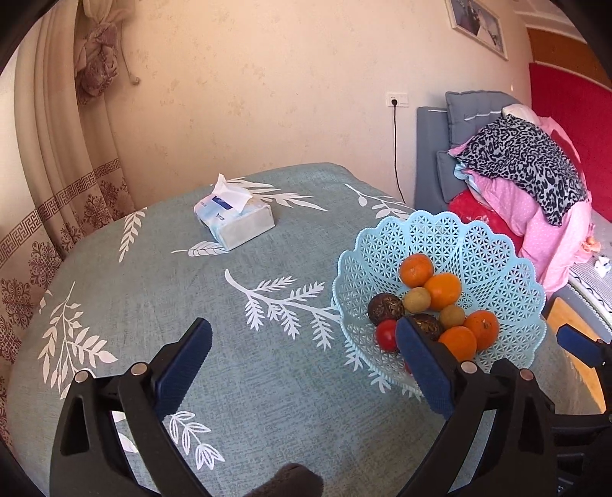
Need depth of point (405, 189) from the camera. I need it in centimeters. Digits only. 148.2
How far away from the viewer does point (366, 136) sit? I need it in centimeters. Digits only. 119.2
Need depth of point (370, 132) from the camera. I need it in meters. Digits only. 1.187
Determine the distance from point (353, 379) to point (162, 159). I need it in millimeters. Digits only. 1152
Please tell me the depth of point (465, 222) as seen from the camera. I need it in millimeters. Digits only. 1110
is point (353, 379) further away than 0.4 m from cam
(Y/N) N.
